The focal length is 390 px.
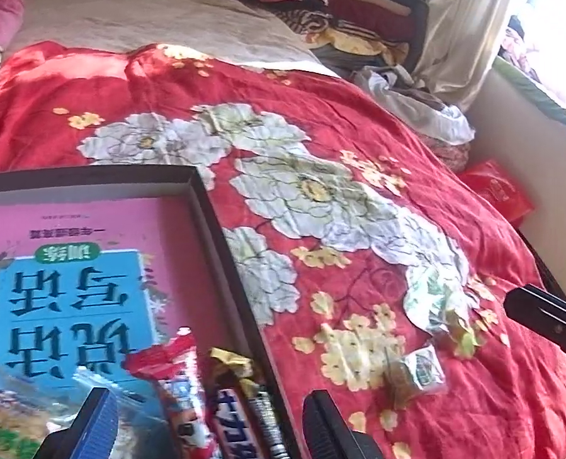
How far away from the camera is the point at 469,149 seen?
170.7 cm

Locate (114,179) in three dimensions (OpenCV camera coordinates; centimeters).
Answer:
(-14.2, -4.7, 31.1)

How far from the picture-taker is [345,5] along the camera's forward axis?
1.583m

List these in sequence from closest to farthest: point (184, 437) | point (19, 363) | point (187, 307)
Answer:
1. point (184, 437)
2. point (19, 363)
3. point (187, 307)

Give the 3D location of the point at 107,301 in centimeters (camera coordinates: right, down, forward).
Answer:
(-11.7, 4.7, 24.0)

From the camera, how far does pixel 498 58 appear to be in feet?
4.965

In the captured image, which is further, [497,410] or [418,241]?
[418,241]

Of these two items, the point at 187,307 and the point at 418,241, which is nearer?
the point at 187,307

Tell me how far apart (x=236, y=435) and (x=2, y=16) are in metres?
0.885

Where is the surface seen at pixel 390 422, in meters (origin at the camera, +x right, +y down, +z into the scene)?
(0.082, 0.134, 0.248)

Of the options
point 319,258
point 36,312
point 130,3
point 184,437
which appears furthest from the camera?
point 130,3

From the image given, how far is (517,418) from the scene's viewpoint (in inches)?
10.57

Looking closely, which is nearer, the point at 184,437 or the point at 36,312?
the point at 184,437

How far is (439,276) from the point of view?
374mm

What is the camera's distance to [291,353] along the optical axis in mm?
261

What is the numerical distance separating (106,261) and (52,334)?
0.239 ft

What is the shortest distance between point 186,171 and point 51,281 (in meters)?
0.152

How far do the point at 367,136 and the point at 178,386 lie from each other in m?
0.516

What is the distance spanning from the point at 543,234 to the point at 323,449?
178.4 centimetres

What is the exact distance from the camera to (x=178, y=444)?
0.159m

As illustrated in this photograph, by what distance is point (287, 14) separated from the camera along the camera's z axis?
147.7 centimetres

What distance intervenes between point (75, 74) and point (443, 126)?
50.18 inches

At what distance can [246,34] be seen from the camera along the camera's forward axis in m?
0.976
